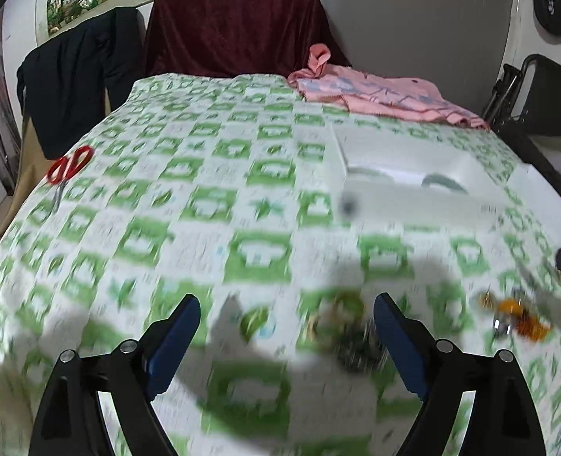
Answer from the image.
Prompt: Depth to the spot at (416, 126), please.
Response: 362 millimeters or so.

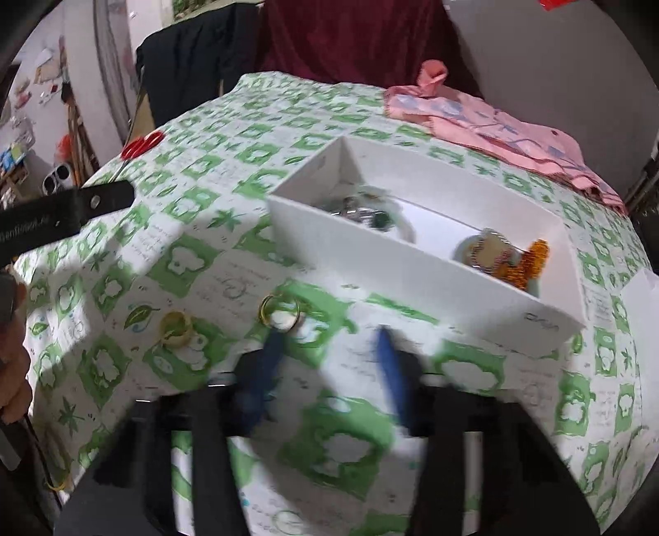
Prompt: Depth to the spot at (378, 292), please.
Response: 139 millimeters or so.

